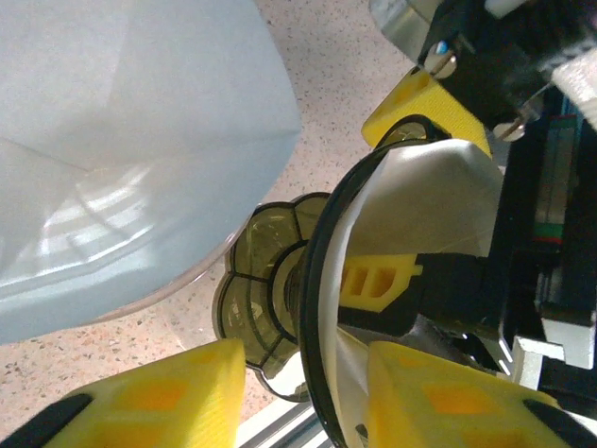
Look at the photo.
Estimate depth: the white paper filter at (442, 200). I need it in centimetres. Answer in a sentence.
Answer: From the viewpoint of this photo, the white paper filter at (442, 200) is 12.3 centimetres away.
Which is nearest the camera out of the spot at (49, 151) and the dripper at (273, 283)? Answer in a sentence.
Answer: Between the spot at (49, 151) and the dripper at (273, 283), the one more in the foreground is the spot at (49, 151).
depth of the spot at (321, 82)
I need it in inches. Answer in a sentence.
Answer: Along the camera's viewing axis, the spot at (321, 82) is 13.2 inches out.
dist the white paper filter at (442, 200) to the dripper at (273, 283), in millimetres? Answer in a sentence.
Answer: The straight-line distance between the white paper filter at (442, 200) and the dripper at (273, 283) is 79 millimetres.
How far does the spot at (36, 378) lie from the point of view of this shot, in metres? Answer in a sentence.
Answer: Along the camera's viewing axis, the spot at (36, 378) is 0.208 metres out.
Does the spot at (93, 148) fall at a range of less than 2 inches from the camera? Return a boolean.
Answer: False
